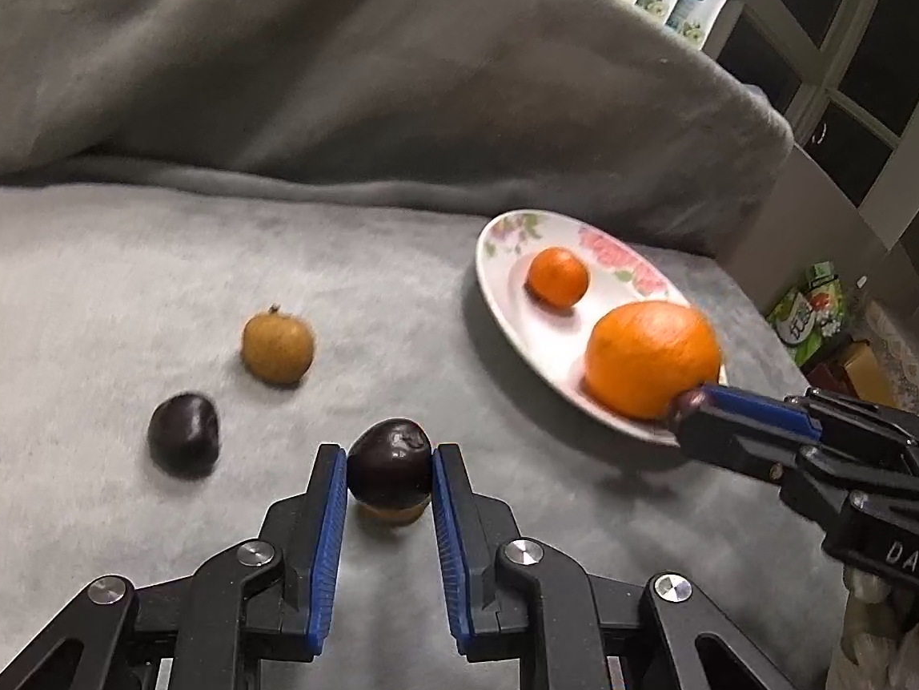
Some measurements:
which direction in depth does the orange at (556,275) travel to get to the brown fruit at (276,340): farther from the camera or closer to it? closer
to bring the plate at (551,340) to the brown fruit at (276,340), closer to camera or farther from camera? closer
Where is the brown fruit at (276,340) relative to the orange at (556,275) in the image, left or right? left
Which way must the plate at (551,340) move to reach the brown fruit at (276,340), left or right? left
